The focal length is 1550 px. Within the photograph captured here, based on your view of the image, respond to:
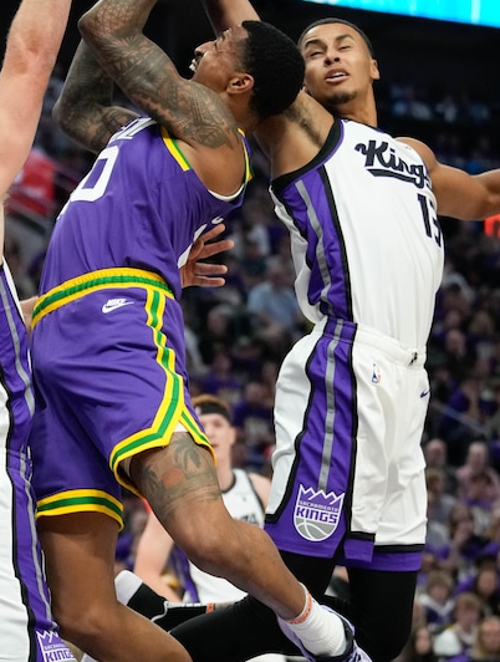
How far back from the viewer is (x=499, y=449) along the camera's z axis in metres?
18.4

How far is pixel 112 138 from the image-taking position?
5.17 meters

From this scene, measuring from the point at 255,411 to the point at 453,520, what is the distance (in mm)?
2349

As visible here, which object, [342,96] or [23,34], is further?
[342,96]

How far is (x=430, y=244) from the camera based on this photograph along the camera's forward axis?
5579 mm

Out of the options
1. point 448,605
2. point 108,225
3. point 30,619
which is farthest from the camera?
point 448,605

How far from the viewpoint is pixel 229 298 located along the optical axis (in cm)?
1901

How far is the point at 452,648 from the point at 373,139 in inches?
284

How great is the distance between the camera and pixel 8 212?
63.2ft

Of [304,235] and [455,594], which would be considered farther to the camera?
[455,594]

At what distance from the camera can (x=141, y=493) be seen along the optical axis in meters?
4.53

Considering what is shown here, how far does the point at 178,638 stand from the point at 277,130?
1782mm

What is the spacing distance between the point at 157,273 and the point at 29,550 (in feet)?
3.53

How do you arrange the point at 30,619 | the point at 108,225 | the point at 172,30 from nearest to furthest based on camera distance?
the point at 30,619 → the point at 108,225 → the point at 172,30

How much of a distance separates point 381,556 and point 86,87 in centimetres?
194

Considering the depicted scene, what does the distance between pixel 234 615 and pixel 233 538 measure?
0.78m

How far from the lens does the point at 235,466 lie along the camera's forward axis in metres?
14.1

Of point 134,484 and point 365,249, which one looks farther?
point 365,249

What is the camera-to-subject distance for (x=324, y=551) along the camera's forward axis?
204 inches

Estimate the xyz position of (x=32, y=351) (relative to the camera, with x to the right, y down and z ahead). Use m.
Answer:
(-0.67, 0.06, 4.77)

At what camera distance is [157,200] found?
191 inches

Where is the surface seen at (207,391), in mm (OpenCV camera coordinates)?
(-455, 640, 16453)

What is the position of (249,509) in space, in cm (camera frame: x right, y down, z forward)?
(0, 96, 831)
